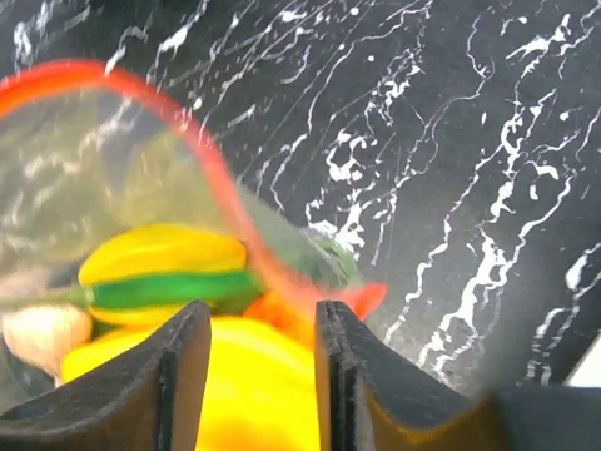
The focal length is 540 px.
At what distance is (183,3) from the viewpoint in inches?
19.09

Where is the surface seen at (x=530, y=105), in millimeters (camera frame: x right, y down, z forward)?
(176, -91, 421)

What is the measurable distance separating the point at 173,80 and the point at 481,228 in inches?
10.88

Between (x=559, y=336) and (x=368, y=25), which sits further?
(x=368, y=25)

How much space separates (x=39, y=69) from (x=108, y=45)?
6.5 cm

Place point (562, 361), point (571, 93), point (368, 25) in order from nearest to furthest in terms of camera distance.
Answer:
1. point (562, 361)
2. point (571, 93)
3. point (368, 25)

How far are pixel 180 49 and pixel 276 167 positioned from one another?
14.2 centimetres

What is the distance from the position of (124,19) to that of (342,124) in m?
0.223

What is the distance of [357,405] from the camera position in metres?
0.081

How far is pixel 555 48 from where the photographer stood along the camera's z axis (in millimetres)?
434

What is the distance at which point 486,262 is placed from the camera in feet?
1.268

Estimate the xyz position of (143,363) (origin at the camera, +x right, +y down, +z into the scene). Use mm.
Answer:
(-28, 24, 94)

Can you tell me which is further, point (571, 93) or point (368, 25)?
point (368, 25)

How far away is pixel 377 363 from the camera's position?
0.095 meters

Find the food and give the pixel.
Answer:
(160, 273)

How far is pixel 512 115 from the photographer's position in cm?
41.9

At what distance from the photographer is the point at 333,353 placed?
0.338ft

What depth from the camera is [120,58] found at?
1.553ft
